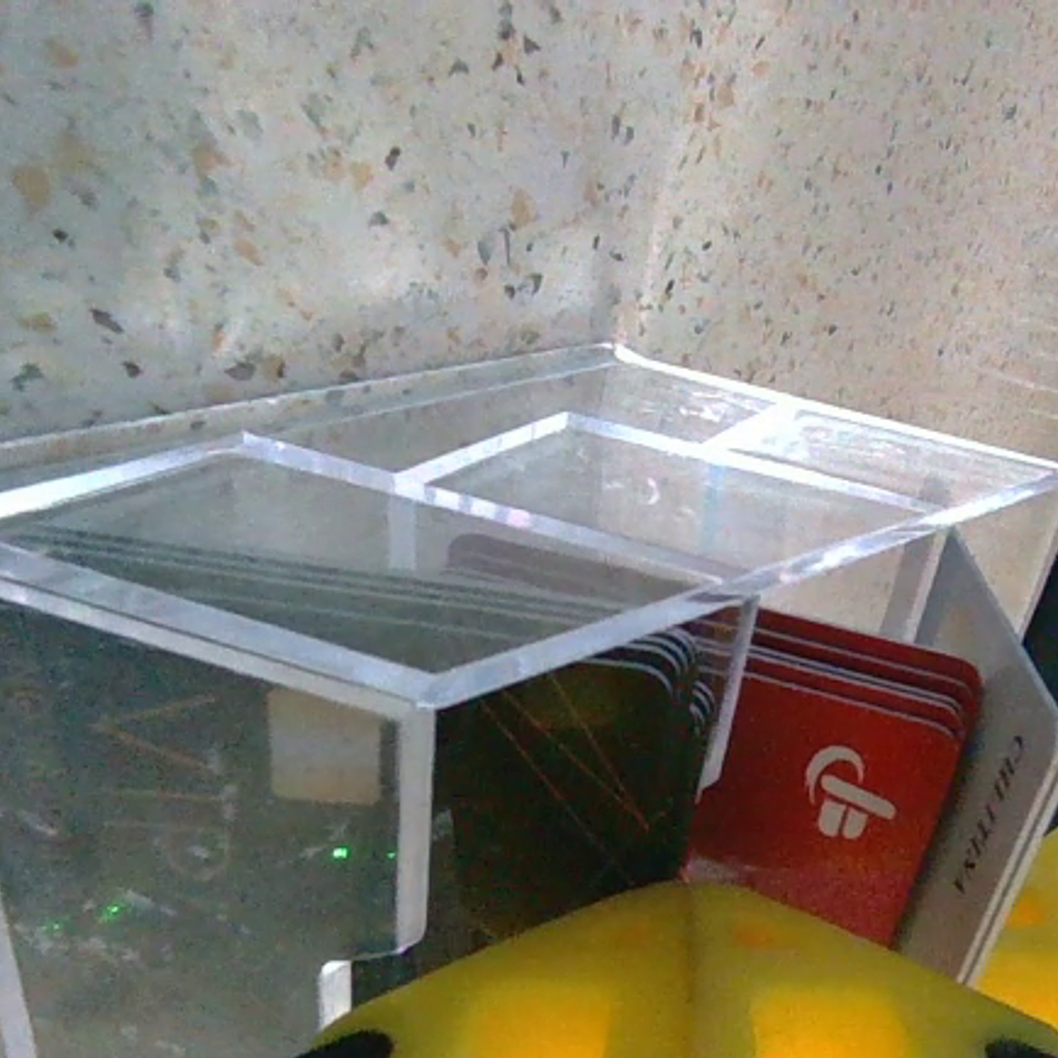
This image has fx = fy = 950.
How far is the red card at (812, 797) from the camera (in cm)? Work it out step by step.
Actual size ≈ 2.3 cm
Opposite edges: (725, 767), (930, 840)
Apparent size = √((930 − 725)² + (840 − 767)²) = 218 px
Depth = focal length × actual size / apparent size = 950 × 2.3 / 218 = 10.0 cm
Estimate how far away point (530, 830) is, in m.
0.086
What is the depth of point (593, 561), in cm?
8.3
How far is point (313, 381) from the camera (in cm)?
9.9
